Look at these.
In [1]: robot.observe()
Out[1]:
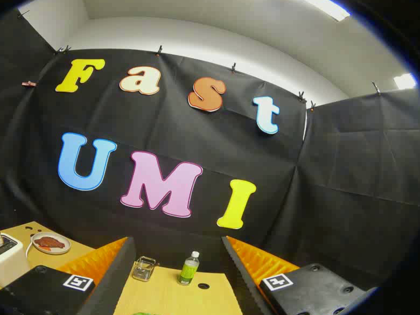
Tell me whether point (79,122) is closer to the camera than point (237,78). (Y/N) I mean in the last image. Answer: Y
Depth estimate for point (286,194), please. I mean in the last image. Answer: Approx. 0.950 metres
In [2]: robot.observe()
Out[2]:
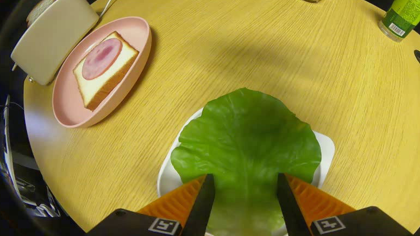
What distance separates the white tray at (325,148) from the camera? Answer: Approx. 0.140 metres
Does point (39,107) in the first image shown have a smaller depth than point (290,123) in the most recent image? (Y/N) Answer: N
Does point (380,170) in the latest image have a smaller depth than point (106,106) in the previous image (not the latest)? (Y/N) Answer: Y
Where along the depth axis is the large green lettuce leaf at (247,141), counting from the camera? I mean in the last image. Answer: Approx. 0.148 metres
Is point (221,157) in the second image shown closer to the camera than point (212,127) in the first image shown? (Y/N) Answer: Y
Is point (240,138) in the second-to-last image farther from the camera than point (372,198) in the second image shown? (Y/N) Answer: Y
